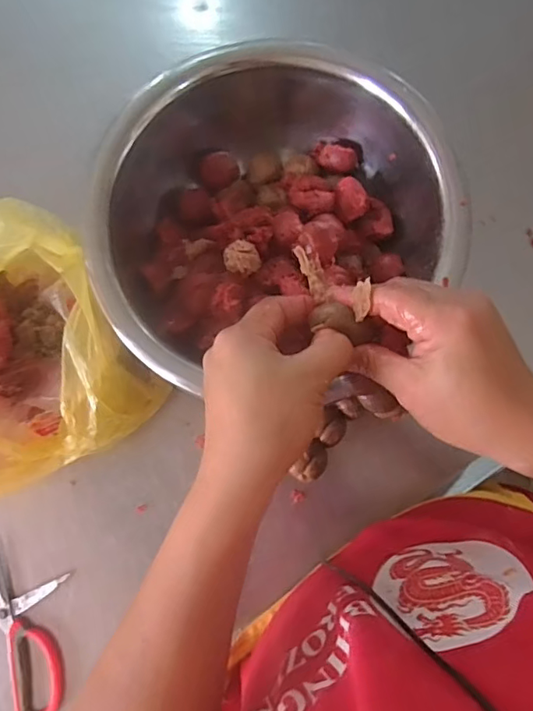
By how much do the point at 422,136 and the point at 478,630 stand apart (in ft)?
1.131

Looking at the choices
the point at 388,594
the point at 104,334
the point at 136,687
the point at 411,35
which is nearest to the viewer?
the point at 136,687

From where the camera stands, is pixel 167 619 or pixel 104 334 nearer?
pixel 167 619

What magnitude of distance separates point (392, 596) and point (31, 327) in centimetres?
32.6

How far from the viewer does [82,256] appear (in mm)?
403

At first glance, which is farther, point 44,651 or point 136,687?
point 44,651

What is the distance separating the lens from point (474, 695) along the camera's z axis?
0.209 meters

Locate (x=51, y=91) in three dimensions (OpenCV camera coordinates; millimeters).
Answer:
(-327, -401, 801)

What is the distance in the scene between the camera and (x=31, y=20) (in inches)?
29.68

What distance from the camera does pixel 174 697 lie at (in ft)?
0.839

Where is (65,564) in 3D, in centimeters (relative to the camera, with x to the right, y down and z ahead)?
(-17.6, 18.2, 46.0)

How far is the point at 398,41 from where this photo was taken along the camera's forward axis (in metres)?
0.749

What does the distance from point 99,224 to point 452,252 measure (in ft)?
0.888

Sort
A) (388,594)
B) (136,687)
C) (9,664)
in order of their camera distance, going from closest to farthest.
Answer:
(136,687), (388,594), (9,664)

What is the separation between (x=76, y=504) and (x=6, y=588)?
8.8 cm

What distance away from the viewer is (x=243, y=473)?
260 millimetres

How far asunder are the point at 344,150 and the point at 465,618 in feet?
1.256

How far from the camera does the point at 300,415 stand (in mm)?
267

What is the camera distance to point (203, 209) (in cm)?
48.1

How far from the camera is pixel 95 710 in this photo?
253 mm

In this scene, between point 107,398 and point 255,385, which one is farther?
point 107,398

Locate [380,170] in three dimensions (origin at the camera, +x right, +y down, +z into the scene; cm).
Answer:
(10.2, -16.5, 46.8)

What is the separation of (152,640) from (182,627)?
15 mm
